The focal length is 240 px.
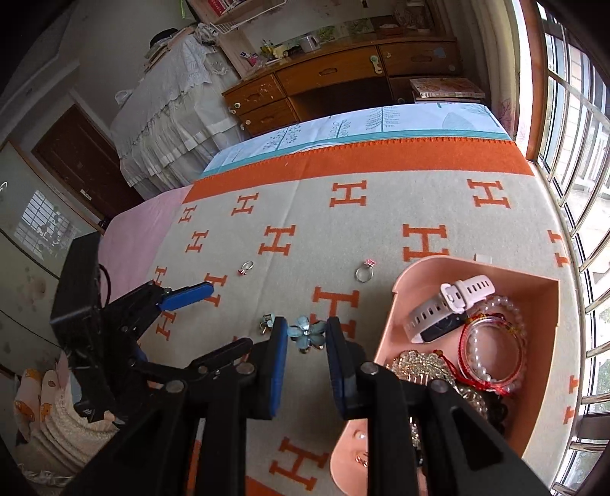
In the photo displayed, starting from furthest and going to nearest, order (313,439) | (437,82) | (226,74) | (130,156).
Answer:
(130,156)
(226,74)
(437,82)
(313,439)

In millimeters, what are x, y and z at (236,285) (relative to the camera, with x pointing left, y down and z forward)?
(85, 29, 280)

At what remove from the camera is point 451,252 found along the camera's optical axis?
19.0 centimetres

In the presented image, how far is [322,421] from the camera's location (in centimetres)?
16.4

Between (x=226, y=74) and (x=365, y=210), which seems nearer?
(x=365, y=210)

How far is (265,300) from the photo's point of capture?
0.825ft

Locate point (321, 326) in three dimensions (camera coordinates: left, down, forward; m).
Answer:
(-0.009, 0.036, 0.132)

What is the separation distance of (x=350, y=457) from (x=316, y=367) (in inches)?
3.45

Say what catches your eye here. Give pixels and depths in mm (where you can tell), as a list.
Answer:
- pale blue flower-shaped earring (305, 335): 129 mm
- peach-pink plastic tray (549, 301)
- white watch (450, 309): 115 mm

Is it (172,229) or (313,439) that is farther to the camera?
(172,229)

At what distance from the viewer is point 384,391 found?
0.065m

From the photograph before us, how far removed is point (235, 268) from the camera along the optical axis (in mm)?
297

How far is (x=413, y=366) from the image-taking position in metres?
0.147

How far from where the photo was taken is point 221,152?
1.842 ft

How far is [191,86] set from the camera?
0.945 m

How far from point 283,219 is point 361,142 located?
176mm

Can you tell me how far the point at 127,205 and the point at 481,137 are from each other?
11.475 feet

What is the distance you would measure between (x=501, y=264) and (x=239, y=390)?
22.8cm
